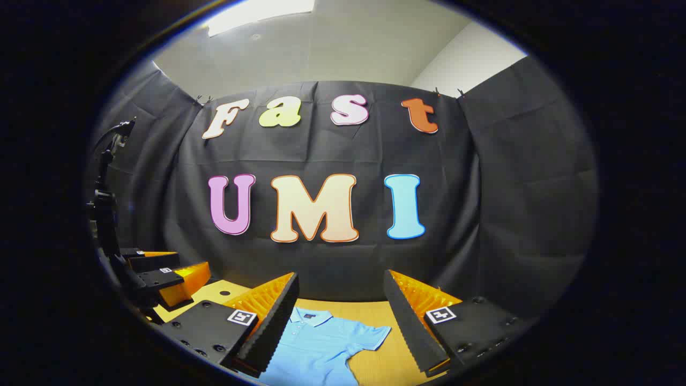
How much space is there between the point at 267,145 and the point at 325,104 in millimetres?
410

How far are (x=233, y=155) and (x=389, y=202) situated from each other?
737mm

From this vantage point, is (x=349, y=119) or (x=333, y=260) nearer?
(x=333, y=260)

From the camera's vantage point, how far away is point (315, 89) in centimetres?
83.2

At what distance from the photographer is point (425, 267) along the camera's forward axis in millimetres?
655

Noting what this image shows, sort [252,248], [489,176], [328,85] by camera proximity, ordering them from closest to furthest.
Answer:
[252,248] < [489,176] < [328,85]

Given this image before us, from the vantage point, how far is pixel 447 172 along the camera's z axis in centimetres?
74.7

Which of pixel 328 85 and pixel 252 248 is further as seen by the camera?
pixel 328 85

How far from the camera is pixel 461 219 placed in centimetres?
70.3

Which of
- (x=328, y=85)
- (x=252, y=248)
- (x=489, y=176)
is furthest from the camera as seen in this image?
(x=328, y=85)

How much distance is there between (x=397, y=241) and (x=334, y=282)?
0.328m

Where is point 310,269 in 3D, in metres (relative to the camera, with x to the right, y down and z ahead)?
(-0.138, 0.340, 0.639)

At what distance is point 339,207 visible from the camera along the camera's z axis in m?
0.681

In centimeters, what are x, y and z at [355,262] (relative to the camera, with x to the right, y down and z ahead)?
(4.7, 30.1, 64.6)

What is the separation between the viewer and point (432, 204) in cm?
70.2

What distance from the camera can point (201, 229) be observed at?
22.07 inches

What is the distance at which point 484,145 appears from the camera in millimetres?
734

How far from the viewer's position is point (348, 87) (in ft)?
2.819

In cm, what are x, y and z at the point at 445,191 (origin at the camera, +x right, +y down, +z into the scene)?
(48.8, -3.3, 72.0)

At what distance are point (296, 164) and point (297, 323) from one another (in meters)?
0.723

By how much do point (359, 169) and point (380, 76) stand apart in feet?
6.676

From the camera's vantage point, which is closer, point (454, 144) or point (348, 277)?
point (348, 277)

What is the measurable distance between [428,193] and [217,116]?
3.907 ft
